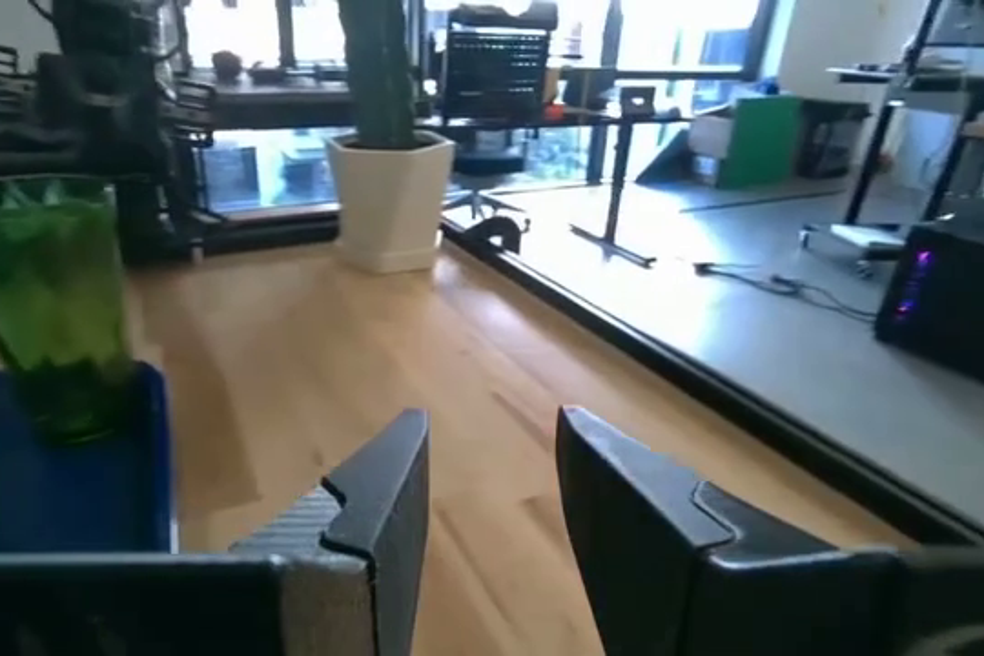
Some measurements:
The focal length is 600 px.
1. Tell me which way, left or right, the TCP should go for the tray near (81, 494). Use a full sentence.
From the hand's current position, the tray near (81, 494) is to the left.
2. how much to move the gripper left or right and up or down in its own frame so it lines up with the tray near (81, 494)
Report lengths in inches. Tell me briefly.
Go 8.7in to the left and 6.1in down.
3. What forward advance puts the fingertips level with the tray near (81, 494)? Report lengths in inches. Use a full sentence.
In the pointing direction, the distance still to close between the jaws and the tray near (81, 494) is 7.5in.
